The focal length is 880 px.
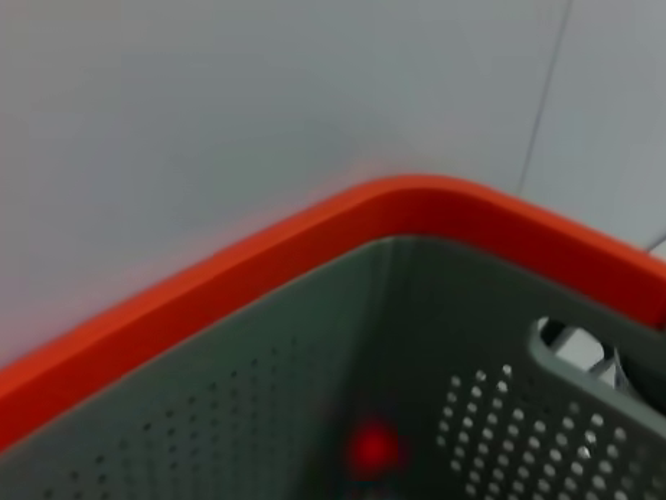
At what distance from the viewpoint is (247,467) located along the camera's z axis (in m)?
0.37

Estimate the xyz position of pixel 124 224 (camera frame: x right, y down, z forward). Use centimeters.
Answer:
(-6.5, -0.8, 27.1)

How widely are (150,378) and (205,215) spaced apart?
2.31 inches

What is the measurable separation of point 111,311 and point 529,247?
0.16 m

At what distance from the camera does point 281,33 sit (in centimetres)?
28.1

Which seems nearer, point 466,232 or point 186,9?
point 186,9

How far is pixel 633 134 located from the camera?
0.53m

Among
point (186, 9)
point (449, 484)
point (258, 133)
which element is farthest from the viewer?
point (449, 484)

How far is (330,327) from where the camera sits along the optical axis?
1.202 ft

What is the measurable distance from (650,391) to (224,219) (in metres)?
0.20

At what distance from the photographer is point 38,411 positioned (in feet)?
0.87

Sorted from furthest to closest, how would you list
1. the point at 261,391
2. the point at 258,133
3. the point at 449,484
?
1. the point at 449,484
2. the point at 261,391
3. the point at 258,133

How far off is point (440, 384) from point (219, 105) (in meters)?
0.18

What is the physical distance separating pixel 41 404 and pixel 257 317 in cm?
8.9

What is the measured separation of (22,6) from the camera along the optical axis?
0.702ft

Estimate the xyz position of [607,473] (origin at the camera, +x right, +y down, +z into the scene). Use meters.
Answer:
(0.114, 0.093, 0.370)

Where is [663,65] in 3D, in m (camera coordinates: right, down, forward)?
(0.185, -0.103, 0.510)

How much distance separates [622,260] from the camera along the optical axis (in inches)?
12.73

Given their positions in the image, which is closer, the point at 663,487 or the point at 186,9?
the point at 186,9

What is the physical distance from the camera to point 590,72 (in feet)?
1.47

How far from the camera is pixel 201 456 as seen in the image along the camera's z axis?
0.34 metres

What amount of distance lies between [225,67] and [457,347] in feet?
0.58
